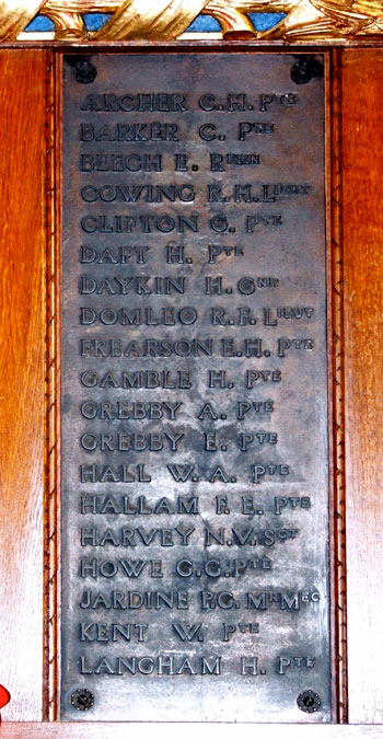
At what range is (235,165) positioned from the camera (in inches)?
177

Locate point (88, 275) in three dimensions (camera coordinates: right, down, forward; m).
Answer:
(-0.36, -0.33, 4.46)

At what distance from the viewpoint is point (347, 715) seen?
14.0 feet

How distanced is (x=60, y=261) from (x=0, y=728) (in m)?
1.60

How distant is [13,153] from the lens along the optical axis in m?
4.50

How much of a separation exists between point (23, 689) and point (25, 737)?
0.52 feet

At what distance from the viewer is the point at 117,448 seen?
14.4ft

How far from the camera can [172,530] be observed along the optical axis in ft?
14.3

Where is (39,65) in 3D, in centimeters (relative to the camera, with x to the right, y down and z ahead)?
(-54, -109, 455)

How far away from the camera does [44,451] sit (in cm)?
439

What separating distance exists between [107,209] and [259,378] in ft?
2.63

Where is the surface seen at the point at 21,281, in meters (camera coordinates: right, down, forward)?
(-0.60, -0.31, 4.45)

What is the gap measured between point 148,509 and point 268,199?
116 cm

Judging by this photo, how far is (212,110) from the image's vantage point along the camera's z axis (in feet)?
14.8

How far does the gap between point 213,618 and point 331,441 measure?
72 cm

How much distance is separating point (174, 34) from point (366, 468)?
5.43 ft

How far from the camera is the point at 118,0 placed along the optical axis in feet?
14.5

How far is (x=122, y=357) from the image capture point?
443 centimetres
